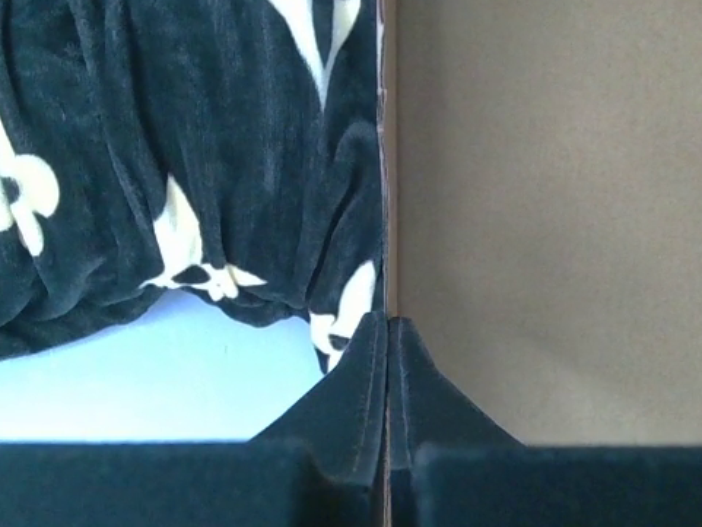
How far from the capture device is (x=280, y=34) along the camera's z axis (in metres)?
0.410

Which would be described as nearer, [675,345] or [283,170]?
[675,345]

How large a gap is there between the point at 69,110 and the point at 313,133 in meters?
0.166

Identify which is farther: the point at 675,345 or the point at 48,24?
the point at 48,24

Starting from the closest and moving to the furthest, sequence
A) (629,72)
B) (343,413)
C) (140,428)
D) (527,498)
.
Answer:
(527,498)
(343,413)
(629,72)
(140,428)

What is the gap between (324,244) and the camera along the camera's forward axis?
0.471 m

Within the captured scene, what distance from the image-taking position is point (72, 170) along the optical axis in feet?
1.481

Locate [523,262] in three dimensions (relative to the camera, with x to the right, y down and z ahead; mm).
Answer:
(54, -1, 194)

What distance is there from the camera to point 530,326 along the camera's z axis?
197 mm

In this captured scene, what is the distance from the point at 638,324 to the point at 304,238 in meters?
0.297

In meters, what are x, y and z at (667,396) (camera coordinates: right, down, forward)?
(0.104, 0.044, 0.198)

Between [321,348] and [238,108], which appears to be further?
[321,348]

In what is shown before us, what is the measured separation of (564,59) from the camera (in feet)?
0.594

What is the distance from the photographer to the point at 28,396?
598mm

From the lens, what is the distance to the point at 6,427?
1.906 ft

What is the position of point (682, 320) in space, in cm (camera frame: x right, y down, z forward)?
(10.7, 1.8, 19.3)

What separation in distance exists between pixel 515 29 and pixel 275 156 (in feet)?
0.889

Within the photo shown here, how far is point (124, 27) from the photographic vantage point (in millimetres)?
425

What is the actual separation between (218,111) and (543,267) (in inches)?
11.46

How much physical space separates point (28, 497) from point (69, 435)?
62.5 cm

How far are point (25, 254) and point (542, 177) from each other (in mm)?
426

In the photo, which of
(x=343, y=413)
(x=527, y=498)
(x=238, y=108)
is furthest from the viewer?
(x=238, y=108)

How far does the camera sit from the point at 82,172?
1.484 ft
